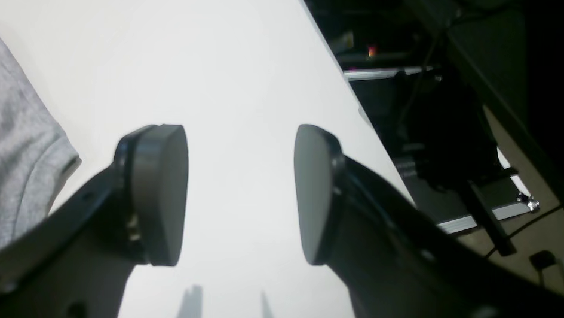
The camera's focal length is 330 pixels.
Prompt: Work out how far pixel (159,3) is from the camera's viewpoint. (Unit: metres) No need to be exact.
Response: around 0.35 m

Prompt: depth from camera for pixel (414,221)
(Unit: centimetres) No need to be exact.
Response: around 7 cm

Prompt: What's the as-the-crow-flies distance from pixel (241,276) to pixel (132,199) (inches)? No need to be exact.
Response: around 7 in

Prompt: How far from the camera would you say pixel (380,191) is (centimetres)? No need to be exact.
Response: around 8 cm

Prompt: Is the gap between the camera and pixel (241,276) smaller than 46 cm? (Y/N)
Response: Y

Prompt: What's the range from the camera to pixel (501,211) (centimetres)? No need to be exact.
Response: around 99 cm

